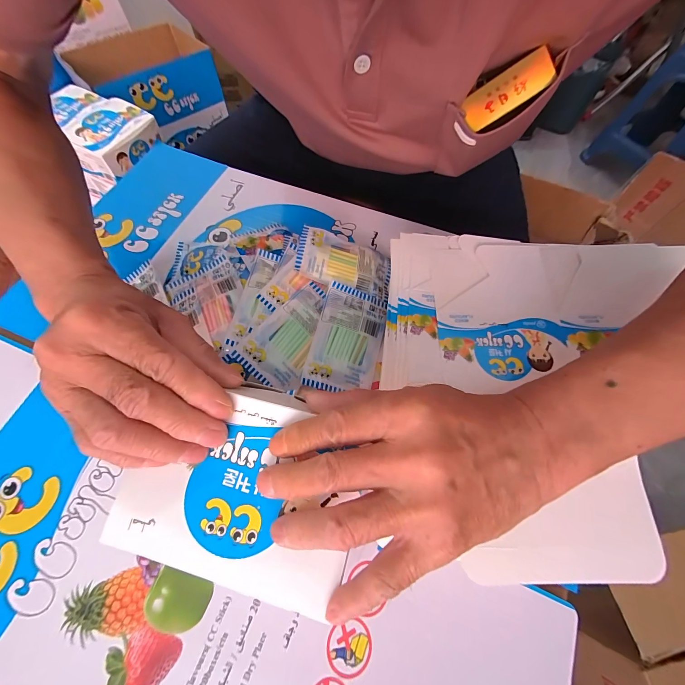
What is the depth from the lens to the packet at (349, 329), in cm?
28.4
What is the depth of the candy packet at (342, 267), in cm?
30.4
